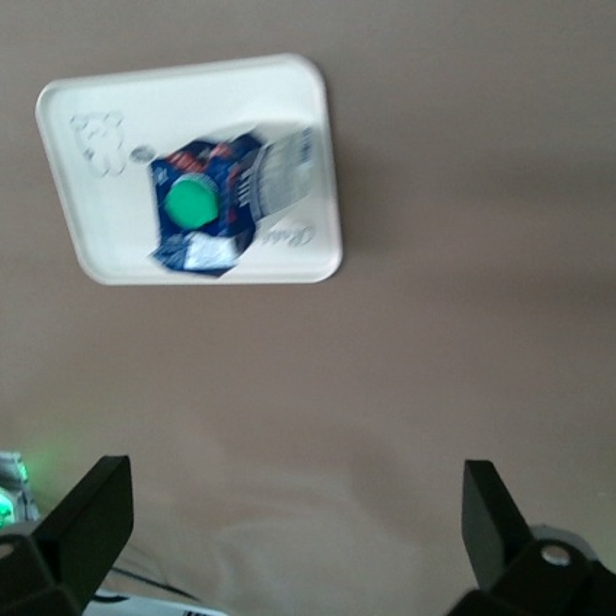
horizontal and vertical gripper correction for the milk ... 2.8 inches left; 3.1 inches up.
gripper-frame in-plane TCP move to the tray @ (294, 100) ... 1.1 inches left; 6.8 inches up.
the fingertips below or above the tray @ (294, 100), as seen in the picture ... Below.
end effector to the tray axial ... 15.0 inches.
